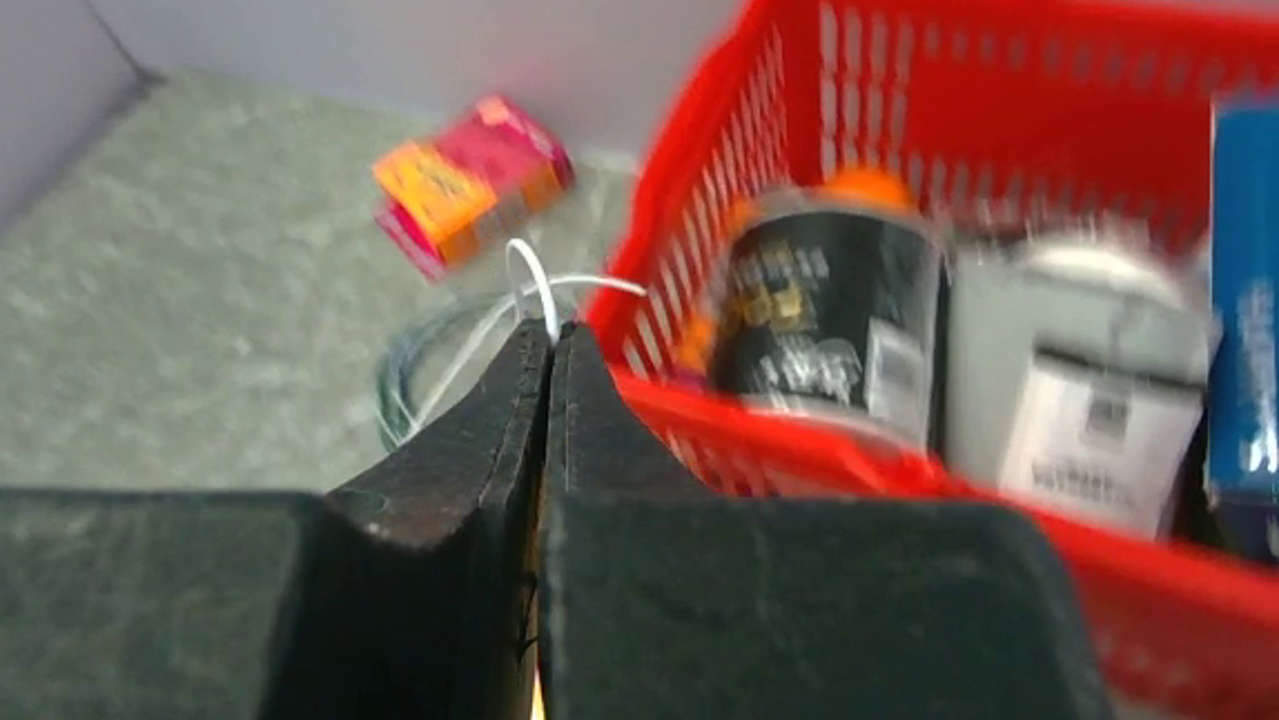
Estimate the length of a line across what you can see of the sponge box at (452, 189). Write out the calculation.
True size ≈ 16.0 cm
Edges: (389, 231), (544, 131)
Size in the image = √((544 - 389)² + (231 - 131)²) = 184 px
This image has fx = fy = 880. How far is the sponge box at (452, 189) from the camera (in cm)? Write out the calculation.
Distance from the camera = focal length × true size / size in the image = 880 × 16.0 / 184 = 76.5 cm
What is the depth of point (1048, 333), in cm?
34.7
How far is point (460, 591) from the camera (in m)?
0.050
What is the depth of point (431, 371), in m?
0.662
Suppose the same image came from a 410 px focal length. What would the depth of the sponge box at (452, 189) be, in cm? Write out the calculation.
Distance from the camera = focal length × true size / size in the image = 410 × 16.0 / 184 = 35.7 cm
